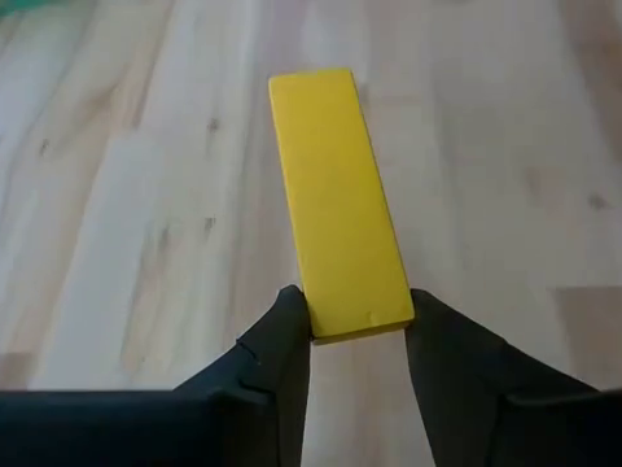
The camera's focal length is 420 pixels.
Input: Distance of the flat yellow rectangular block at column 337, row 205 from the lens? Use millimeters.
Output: About 106 millimeters.
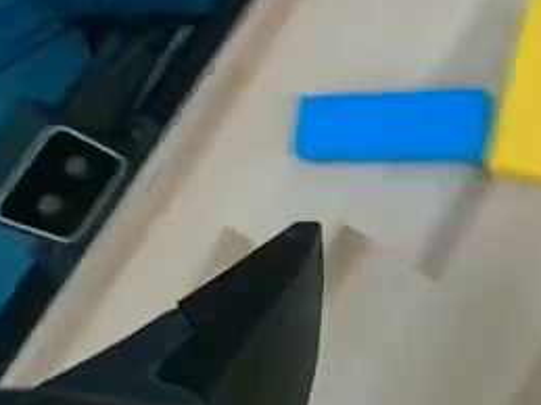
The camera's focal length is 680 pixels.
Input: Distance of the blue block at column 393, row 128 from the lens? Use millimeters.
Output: About 249 millimeters.
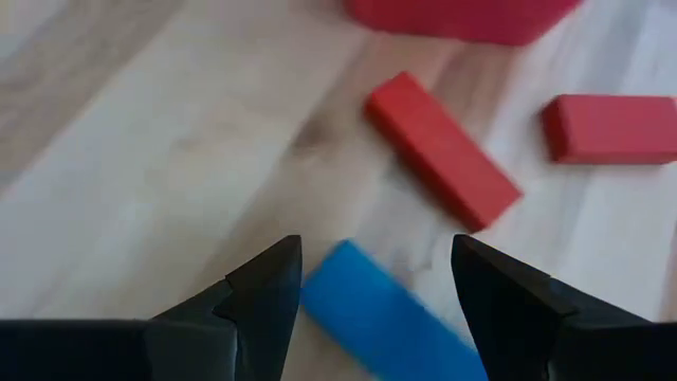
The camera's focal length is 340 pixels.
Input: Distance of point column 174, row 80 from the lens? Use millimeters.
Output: About 162 millimeters.
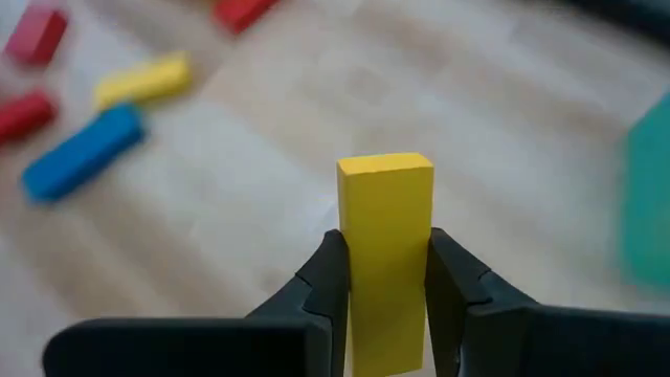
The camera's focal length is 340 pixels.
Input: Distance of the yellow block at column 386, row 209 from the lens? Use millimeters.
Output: About 93 millimeters.
